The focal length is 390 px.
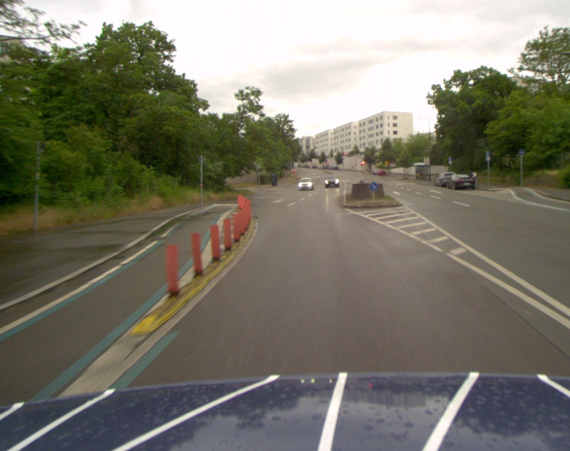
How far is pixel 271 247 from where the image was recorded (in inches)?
384

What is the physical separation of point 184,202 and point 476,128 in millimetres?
47785

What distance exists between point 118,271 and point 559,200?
785 inches

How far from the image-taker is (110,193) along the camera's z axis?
1875 cm

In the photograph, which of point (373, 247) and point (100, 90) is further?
point (100, 90)

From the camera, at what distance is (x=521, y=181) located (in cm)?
3261

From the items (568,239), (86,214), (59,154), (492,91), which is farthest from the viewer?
(492,91)

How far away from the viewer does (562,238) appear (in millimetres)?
8592

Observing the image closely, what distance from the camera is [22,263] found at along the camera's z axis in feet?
29.1

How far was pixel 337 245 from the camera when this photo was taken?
30.7ft

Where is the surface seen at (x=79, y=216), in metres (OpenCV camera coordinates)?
(-7.41, -0.45, 15.92)

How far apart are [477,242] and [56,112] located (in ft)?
104

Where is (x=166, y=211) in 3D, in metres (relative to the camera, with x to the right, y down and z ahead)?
(-5.92, -0.85, 21.52)

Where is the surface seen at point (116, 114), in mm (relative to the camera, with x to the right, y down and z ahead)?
(-13019, -8950, 32525)

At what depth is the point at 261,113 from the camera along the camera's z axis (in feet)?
125

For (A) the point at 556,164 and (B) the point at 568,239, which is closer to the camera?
(B) the point at 568,239

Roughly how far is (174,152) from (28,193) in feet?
59.3

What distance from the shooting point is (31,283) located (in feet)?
23.6

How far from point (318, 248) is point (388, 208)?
9.60 metres

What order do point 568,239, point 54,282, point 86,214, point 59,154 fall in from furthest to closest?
point 59,154 → point 86,214 → point 568,239 → point 54,282

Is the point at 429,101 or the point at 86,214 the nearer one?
the point at 86,214

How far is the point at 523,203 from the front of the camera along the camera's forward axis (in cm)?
1710

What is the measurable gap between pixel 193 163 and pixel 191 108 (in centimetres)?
674
